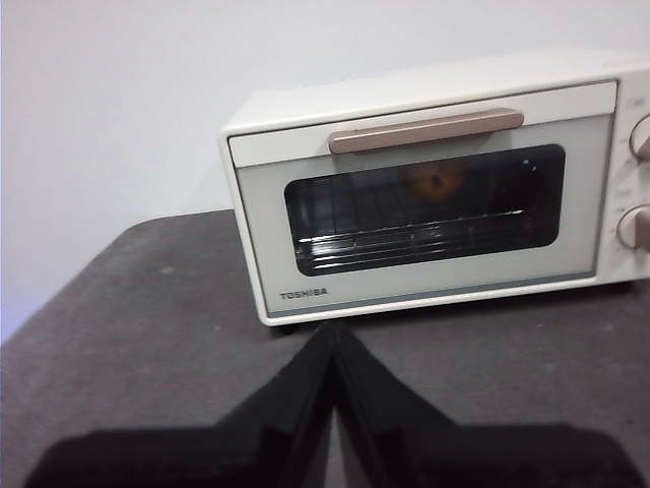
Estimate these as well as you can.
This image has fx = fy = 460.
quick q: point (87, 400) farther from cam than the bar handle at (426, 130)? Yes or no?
yes
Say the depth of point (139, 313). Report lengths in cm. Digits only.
52
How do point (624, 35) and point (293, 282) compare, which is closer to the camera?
point (293, 282)
